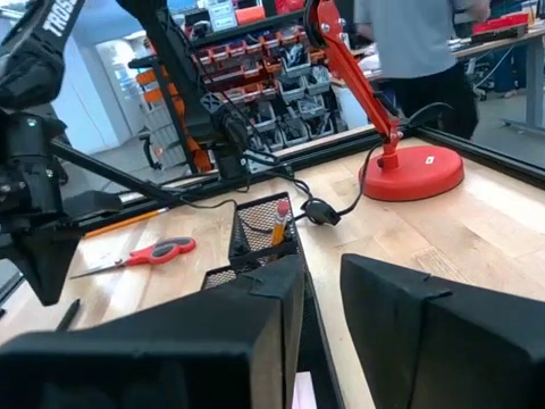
1. How far does pixel [521, 132] lie from the point of view of this shot?
A) 265 centimetres
B) 811 centimetres
C) 464 centimetres
A
2. How much farther than pixel [441, 234] is pixel [296, 184] from the camera?
A) 42 centimetres
B) 14 centimetres
C) 24 centimetres
D) 8 centimetres
C
3. What depth does the camera see pixel [81, 251] at?
A) 64 centimetres
B) 41 centimetres
C) 27 centimetres
A
